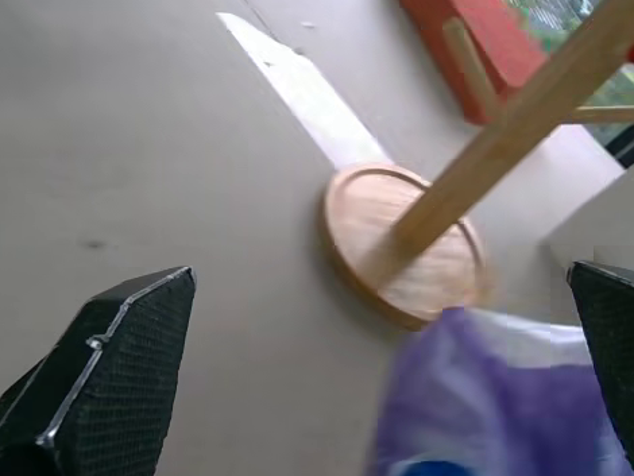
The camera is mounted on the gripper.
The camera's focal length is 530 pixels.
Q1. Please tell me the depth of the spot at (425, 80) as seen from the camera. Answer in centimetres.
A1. 49.9 centimetres

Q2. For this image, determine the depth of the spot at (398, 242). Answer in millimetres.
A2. 322 millimetres

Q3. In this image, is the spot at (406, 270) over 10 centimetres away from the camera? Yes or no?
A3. yes

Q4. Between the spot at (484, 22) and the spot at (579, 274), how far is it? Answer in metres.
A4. 0.545 metres

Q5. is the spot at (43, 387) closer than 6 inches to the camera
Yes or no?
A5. yes

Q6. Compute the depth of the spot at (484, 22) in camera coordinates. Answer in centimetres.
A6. 56.8 centimetres

